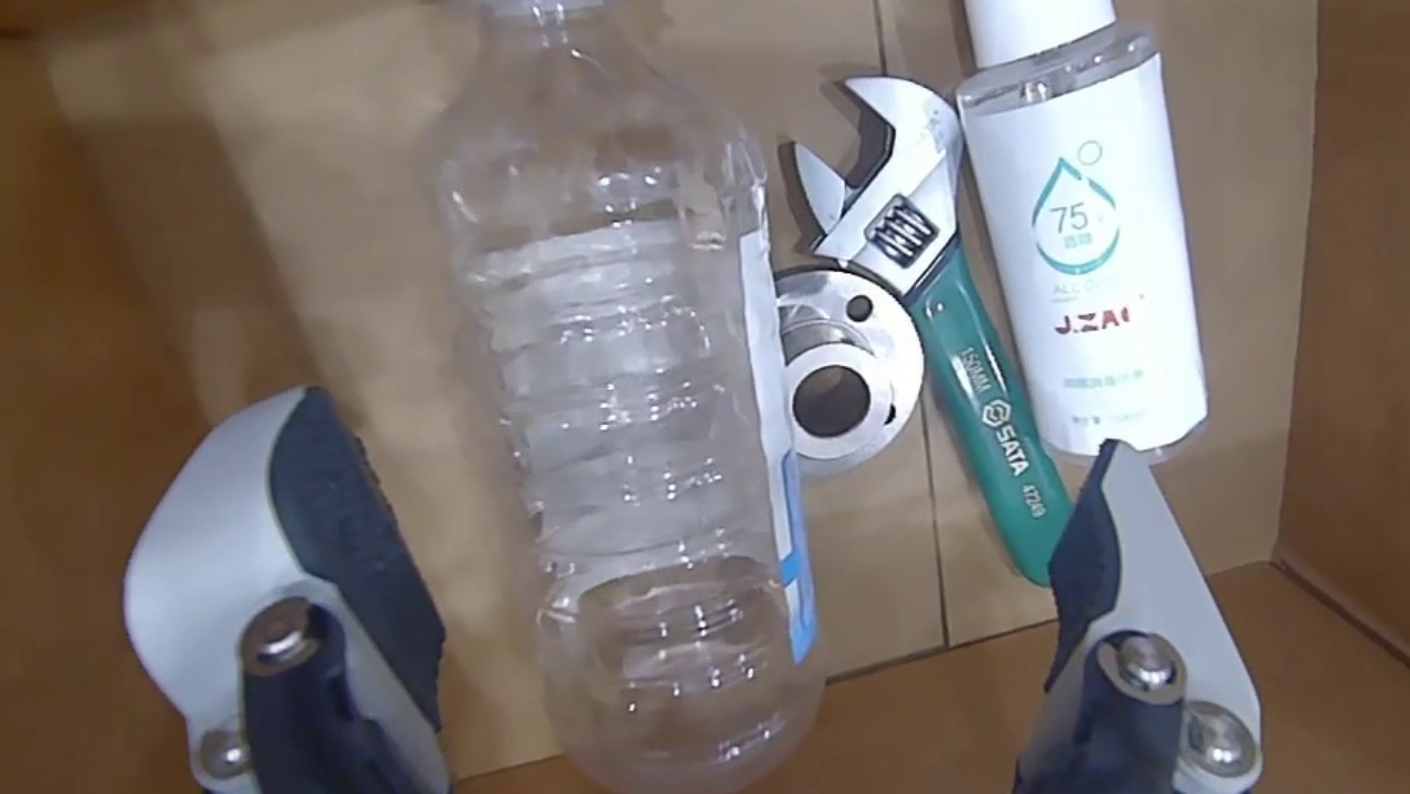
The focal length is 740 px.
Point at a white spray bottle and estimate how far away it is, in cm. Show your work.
Position in the image: (1060, 101)
Endpoints: (964, 134), (1164, 105)
Size in the image = sqrt((1164 - 964)^2 + (134 - 105)^2) = 202 px
Physical size ≈ 4.0 cm
Distance = focal length * physical size / size in the image = 740 * 4.0 / 202 = 14.7 cm
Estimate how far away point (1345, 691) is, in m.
0.185
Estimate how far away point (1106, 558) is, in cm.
9.6
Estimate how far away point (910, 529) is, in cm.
20.8
